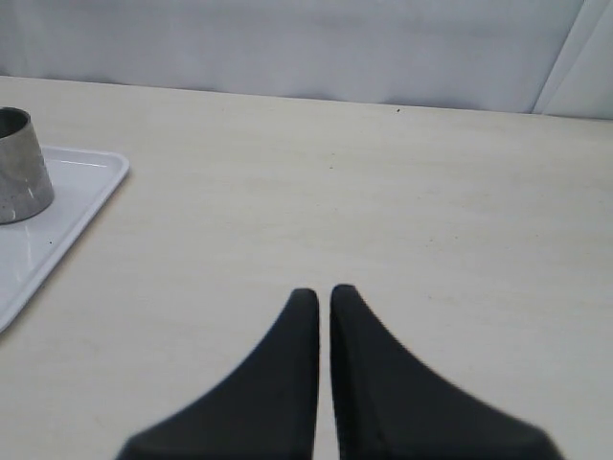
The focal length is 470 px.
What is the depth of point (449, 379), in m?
0.33
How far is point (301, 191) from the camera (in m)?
0.51
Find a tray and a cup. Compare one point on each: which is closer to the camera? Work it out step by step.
Tray: at (86, 176), depth ≈ 49.7 cm
Cup: at (26, 191), depth ≈ 43.5 cm
Compare the depths: 43.5 < 49.7
Closer to the camera: cup
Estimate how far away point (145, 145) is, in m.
0.56
